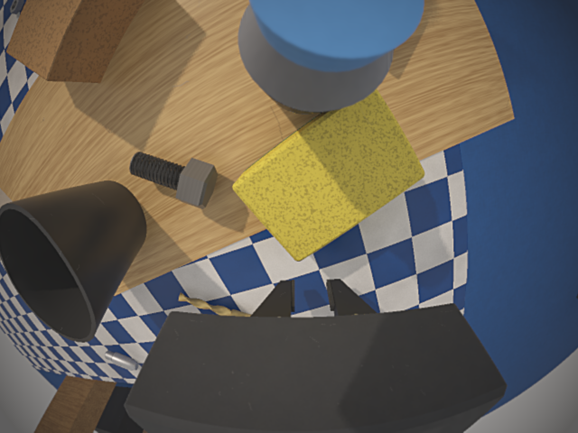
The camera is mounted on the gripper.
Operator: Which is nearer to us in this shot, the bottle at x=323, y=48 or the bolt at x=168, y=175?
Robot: The bottle.
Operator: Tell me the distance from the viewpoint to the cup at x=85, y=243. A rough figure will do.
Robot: About 9cm.
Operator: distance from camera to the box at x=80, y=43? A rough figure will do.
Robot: About 9cm.
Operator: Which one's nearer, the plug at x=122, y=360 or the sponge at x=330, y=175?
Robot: The sponge.
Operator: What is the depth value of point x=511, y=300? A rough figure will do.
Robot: About 117cm.
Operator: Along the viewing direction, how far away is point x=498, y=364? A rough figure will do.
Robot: About 150cm.
